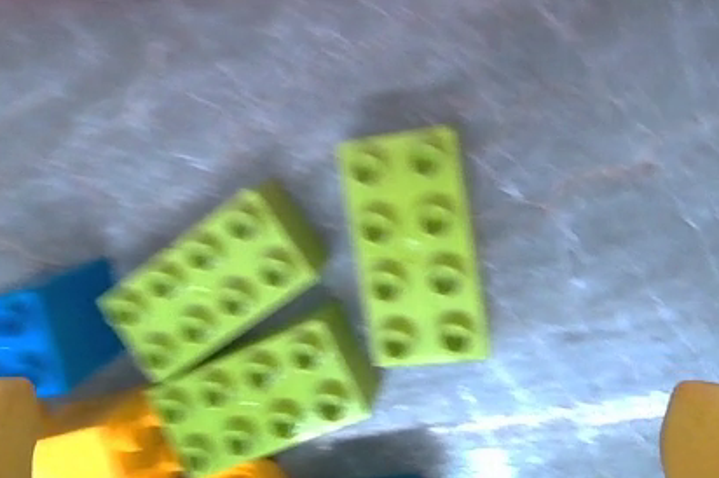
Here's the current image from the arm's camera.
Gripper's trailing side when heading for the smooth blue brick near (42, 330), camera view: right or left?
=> right
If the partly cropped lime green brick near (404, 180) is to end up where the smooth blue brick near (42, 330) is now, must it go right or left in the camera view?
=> left
